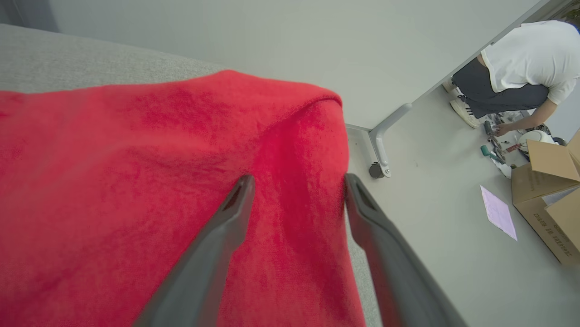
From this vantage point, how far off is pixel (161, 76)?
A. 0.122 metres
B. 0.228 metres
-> B
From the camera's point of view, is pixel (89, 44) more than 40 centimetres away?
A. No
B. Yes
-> A
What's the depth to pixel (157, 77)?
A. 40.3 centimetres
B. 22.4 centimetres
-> B
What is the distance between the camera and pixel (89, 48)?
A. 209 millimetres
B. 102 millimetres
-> A
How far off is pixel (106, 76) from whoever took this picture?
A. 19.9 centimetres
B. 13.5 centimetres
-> A
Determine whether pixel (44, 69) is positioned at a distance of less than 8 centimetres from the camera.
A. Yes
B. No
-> B
